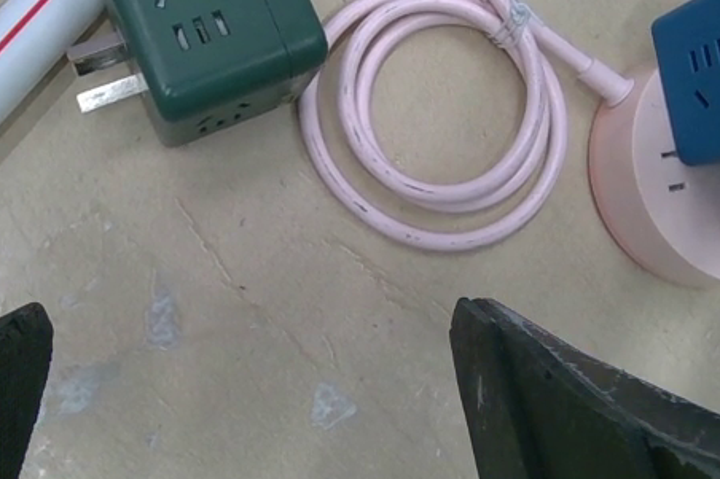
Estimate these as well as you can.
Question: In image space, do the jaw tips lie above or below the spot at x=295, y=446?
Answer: Above.

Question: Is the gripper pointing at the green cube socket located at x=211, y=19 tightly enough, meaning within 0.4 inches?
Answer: No.

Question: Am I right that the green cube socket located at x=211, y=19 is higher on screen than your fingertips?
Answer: Yes.

